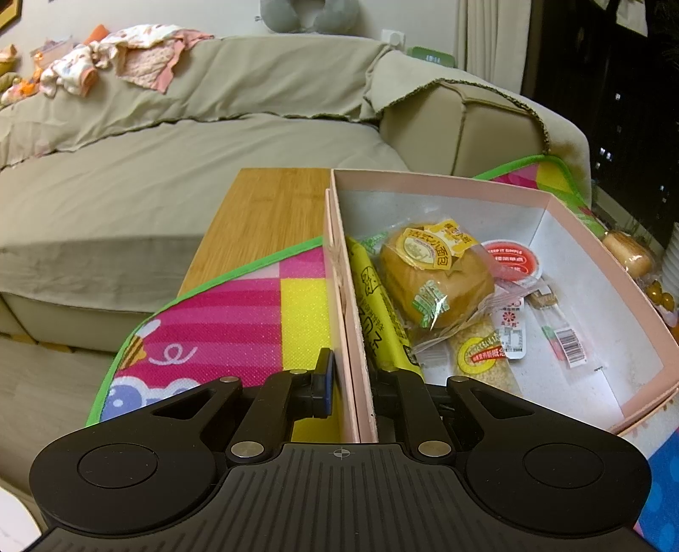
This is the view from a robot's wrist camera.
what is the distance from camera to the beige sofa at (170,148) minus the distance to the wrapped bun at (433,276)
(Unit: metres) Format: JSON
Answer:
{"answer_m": 0.446}
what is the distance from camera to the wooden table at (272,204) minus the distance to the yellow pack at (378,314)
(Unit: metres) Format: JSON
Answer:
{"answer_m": 0.158}
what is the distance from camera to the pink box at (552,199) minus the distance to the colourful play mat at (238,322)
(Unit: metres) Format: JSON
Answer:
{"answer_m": 0.038}
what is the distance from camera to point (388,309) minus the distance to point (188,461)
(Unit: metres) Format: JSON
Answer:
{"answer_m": 0.109}
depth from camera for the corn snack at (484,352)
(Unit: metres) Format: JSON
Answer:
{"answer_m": 0.159}
